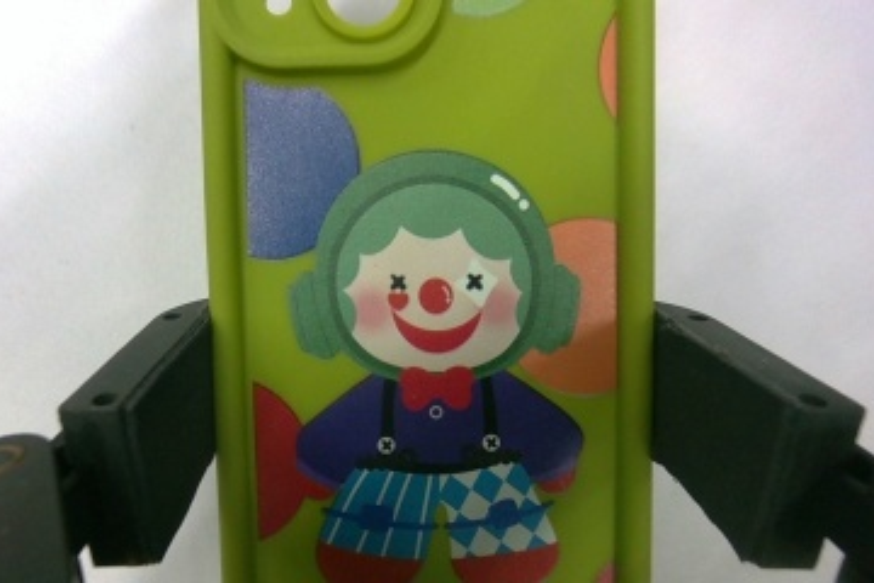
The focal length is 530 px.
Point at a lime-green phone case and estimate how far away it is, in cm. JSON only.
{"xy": [428, 127], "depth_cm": 7.9}
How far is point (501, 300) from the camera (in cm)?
8.1
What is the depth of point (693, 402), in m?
0.074
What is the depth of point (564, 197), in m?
0.080
